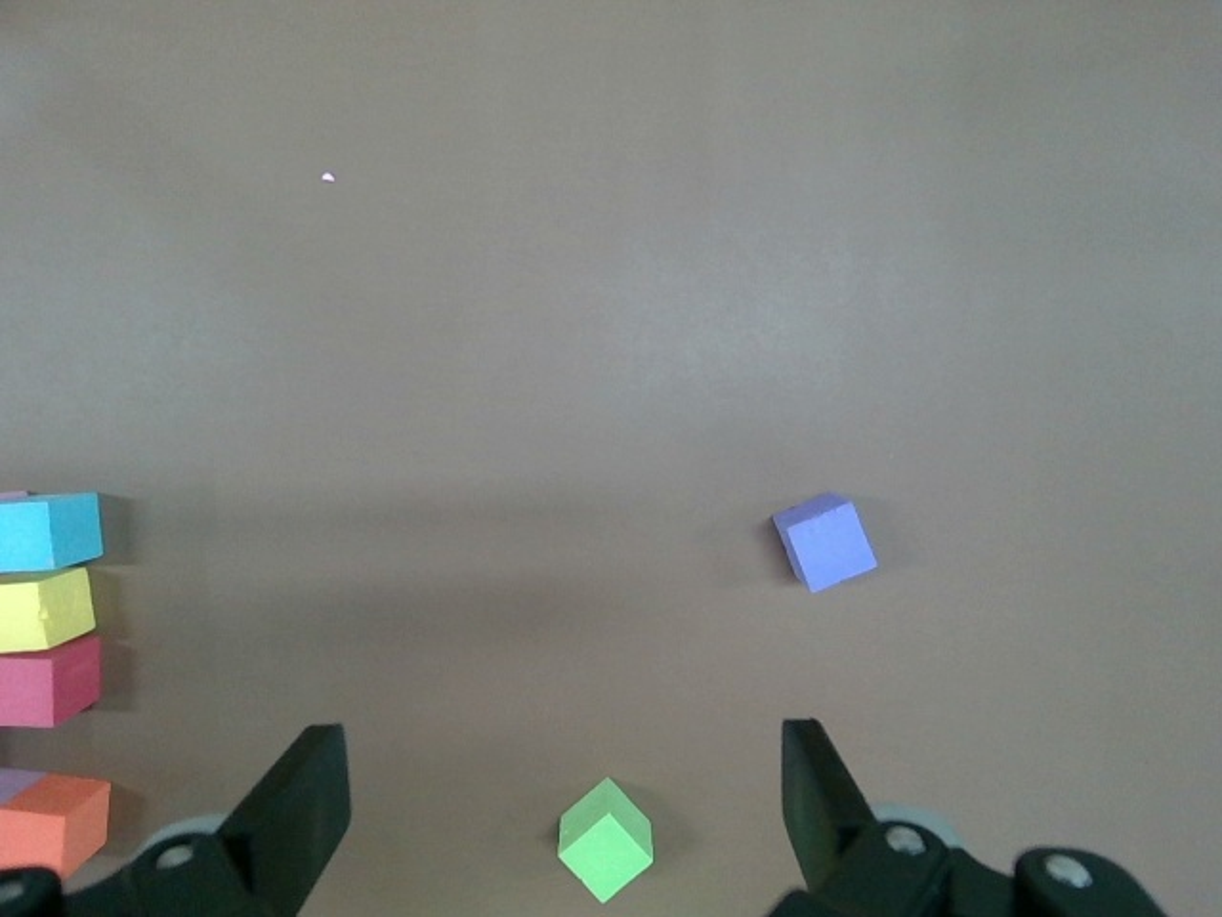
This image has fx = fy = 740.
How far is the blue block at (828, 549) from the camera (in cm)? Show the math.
Real size ≈ 7.1 cm
Opposite edges: (809, 501), (841, 581)
Apparent size = √((841 − 809)² + (581 − 501)²) = 86 px
Depth = focal length × real size ÷ apparent size = 740 × 7.1 ÷ 86 = 61.1 cm
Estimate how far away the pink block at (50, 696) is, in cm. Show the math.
Real size ≈ 6.5 cm
Opposite edges: (50, 650), (50, 726)
Apparent size = 726 − 650 = 76 px
Depth = focal length × real size ÷ apparent size = 740 × 6.5 ÷ 76 = 63.3 cm
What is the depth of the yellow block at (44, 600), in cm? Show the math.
Real size ≈ 6.3 cm
Opposite edges: (41, 573), (49, 647)
Apparent size = √((49 − 41)² + (647 − 573)²) = 74 px
Depth = focal length × real size ÷ apparent size = 740 × 6.3 ÷ 74 = 63.0 cm
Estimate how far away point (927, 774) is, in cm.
68.0
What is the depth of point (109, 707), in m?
0.687
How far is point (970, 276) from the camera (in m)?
0.637
